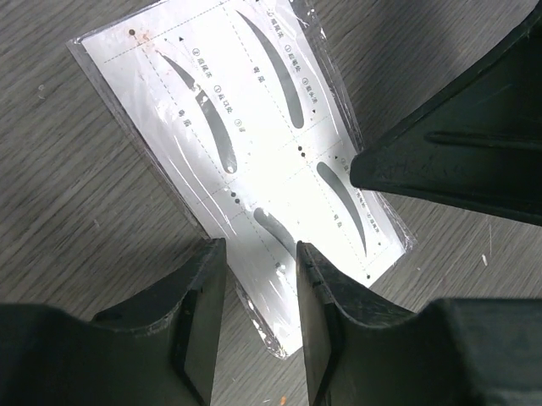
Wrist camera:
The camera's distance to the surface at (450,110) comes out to 13.2 cm.
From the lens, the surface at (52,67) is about 12.1 cm away.
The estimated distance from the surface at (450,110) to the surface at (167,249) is 11.8 cm.
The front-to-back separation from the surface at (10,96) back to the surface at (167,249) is 2.6 cm.
